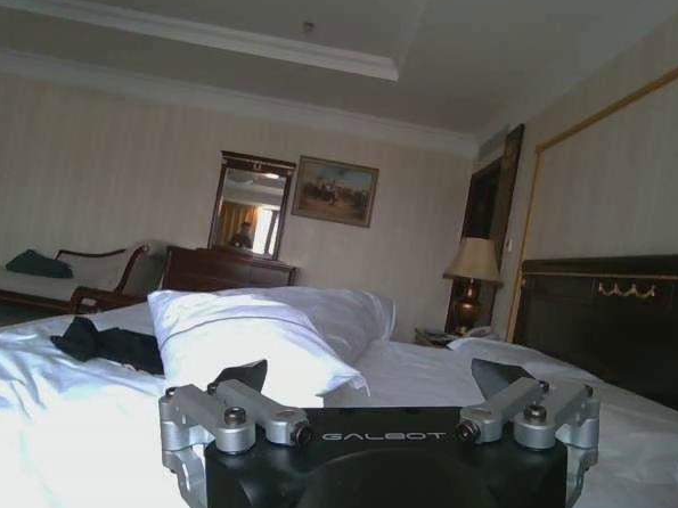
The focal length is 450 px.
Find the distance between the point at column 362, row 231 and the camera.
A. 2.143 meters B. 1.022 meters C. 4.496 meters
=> C
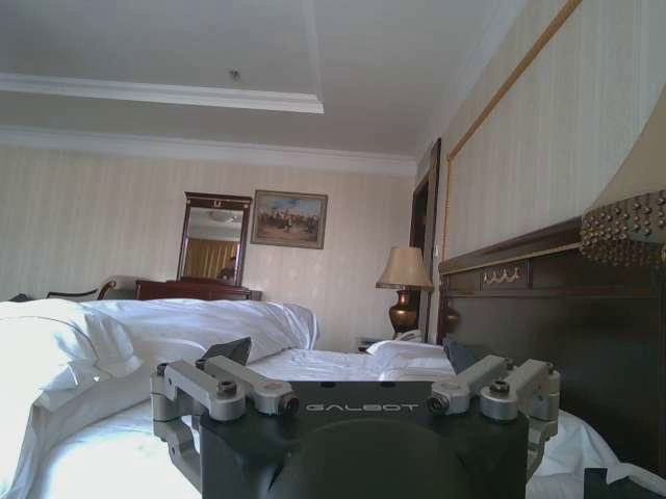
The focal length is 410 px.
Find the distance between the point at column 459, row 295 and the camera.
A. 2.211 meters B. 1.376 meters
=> A
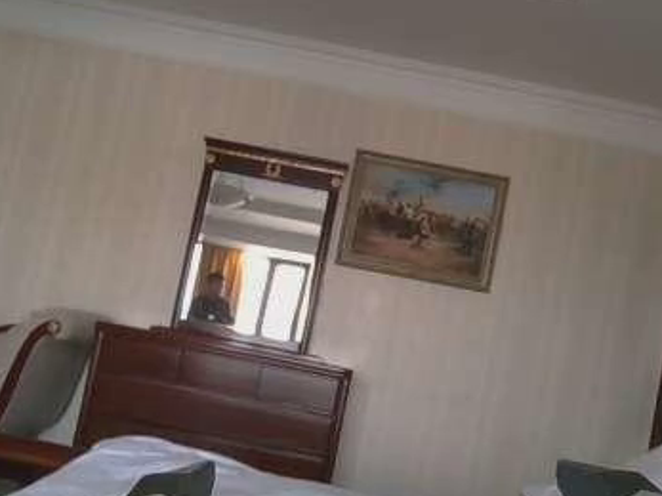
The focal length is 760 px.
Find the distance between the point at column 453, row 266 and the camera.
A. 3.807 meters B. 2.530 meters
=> A
